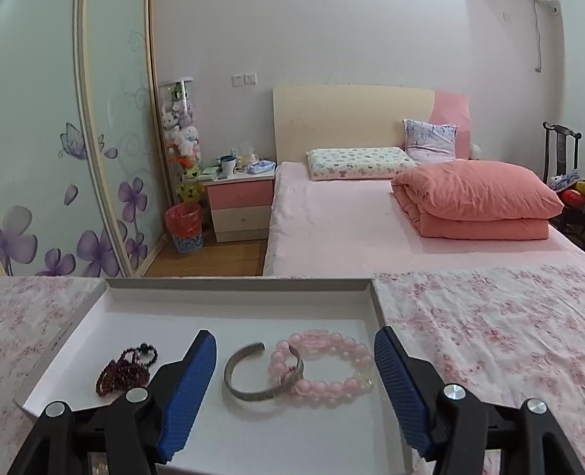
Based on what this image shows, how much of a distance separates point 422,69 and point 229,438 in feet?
7.87

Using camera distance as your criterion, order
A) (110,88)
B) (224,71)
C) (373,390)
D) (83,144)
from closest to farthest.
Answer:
(373,390) → (83,144) → (110,88) → (224,71)

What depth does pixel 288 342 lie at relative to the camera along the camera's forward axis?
0.843ft

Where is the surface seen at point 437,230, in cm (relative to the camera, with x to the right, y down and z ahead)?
(54.3, -3.4, 104.5)

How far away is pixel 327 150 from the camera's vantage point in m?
1.94

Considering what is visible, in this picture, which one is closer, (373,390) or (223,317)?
(373,390)

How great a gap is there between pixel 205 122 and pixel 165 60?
2.002ft

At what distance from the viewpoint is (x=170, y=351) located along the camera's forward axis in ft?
0.86

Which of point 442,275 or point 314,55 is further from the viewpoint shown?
point 314,55

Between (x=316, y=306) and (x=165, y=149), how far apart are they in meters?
2.16

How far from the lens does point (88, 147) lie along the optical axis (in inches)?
49.02

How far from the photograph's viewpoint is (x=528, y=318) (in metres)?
0.26

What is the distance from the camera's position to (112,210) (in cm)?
145.1

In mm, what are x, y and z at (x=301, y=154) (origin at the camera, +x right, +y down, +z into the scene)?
(61, -583, 2074)

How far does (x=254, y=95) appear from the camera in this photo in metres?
1.97

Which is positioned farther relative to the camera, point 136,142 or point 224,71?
point 224,71

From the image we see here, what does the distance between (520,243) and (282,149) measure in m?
1.60

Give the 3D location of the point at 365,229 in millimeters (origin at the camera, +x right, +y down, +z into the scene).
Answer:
(287, -34, 1162)

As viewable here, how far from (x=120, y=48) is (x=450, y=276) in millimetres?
2055

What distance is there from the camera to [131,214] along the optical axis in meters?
1.68

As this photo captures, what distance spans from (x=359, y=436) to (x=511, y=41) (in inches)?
116.44

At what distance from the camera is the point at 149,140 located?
190.7 centimetres

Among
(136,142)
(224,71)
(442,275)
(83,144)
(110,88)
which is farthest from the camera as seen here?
(224,71)
